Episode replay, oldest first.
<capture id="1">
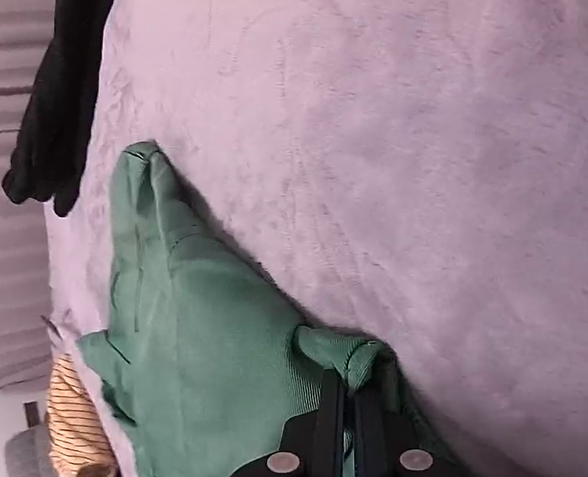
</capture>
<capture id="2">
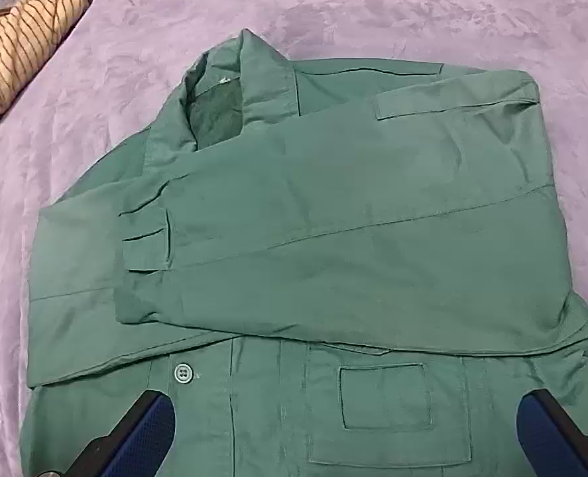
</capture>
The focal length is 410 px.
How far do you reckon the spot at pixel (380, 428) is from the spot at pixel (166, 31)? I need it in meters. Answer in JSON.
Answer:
{"value_m": 0.541}
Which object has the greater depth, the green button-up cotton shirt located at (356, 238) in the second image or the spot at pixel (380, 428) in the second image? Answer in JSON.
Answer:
{"value": "green button-up cotton shirt located at (356, 238) in the second image"}
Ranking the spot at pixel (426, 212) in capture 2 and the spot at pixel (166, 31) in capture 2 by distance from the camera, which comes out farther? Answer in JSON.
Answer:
{"value": "spot at pixel (166, 31) in capture 2"}
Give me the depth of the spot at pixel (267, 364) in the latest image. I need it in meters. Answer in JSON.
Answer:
{"value_m": 0.268}
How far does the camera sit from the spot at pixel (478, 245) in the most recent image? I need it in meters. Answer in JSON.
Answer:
{"value_m": 0.239}
